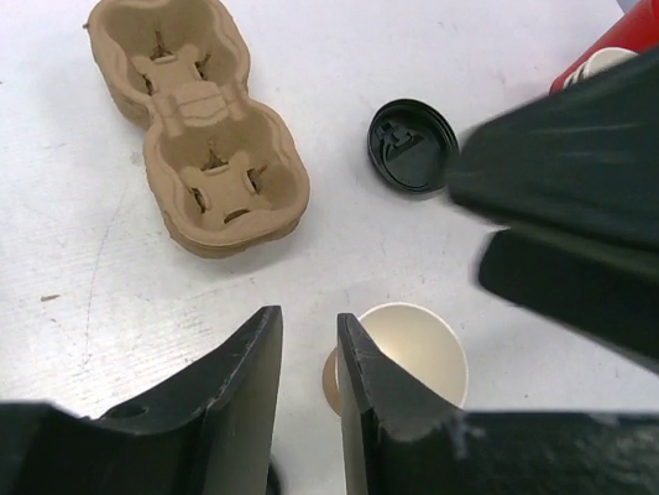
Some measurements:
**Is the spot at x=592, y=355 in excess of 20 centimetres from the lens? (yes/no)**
yes

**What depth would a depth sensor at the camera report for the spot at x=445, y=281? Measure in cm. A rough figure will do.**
43 centimetres

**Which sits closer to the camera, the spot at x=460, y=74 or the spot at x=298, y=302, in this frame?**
the spot at x=298, y=302

